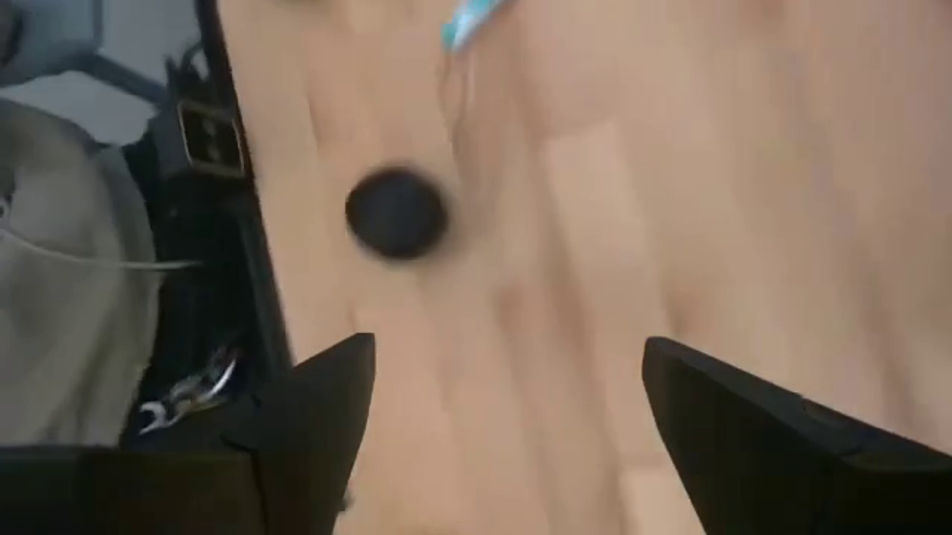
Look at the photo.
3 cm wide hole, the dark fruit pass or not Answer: no
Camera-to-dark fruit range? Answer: 25.3 cm
